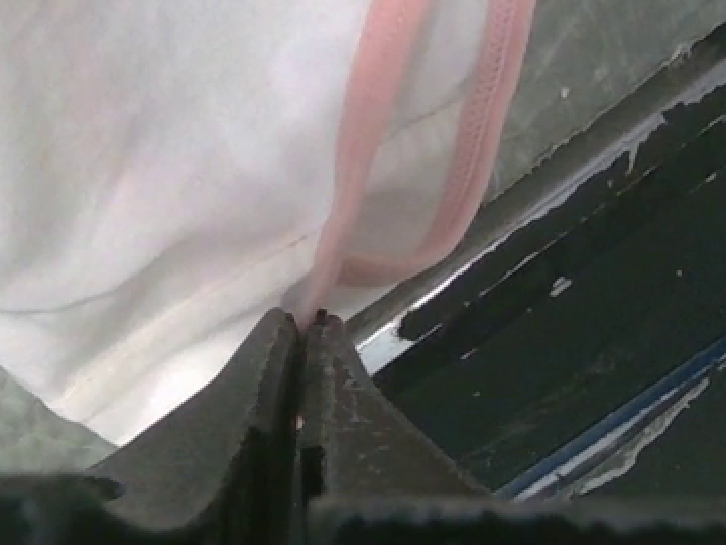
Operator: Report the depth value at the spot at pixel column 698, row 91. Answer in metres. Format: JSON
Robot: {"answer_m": 0.163}
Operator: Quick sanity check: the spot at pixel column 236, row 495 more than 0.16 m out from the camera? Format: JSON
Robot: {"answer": false}
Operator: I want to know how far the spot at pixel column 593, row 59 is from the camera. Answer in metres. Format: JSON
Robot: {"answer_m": 0.156}
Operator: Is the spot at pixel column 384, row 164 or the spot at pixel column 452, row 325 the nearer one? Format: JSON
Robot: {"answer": "spot at pixel column 384, row 164"}
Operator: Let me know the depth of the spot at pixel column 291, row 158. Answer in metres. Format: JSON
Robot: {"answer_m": 0.147}
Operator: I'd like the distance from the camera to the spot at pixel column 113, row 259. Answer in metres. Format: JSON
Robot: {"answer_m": 0.145}
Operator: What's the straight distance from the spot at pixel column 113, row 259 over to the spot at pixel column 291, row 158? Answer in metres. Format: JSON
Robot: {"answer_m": 0.034}
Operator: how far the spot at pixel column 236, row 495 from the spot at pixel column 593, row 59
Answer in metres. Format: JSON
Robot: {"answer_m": 0.112}
